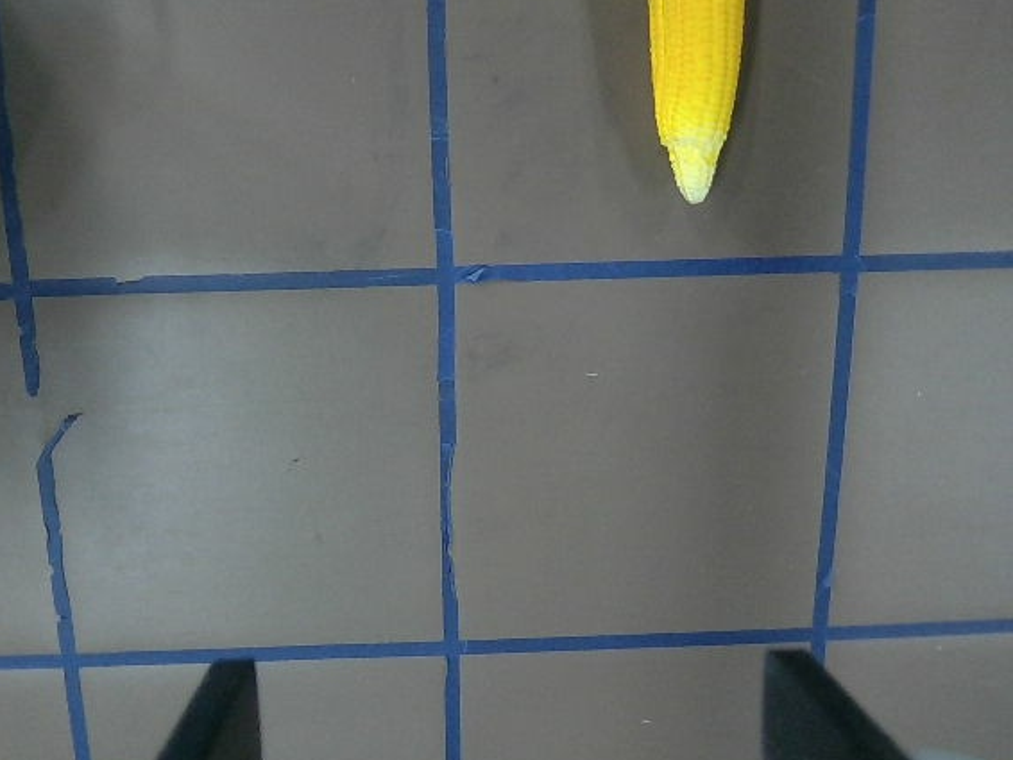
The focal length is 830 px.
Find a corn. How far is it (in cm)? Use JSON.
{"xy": [697, 50], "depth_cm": 41.9}
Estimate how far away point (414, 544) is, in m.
0.520
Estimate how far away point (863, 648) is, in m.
0.543
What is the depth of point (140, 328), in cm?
48.6
